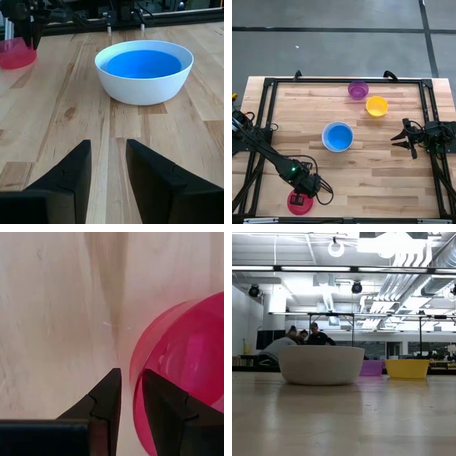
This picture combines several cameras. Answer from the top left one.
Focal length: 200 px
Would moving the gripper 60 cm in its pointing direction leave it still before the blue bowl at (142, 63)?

no

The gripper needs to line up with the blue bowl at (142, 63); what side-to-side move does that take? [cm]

right: 8.7

